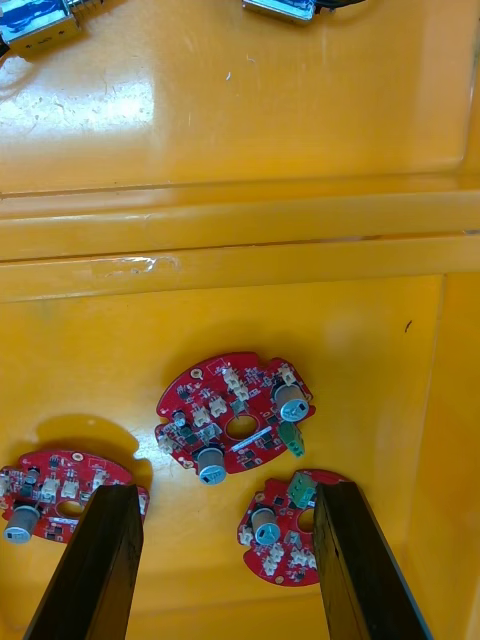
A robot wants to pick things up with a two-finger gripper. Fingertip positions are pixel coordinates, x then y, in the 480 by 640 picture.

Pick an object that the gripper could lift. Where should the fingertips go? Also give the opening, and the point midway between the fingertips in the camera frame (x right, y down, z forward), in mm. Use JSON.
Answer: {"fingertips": [[239, 331], [309, 445]], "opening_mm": 90, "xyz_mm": [27, 48, 230]}

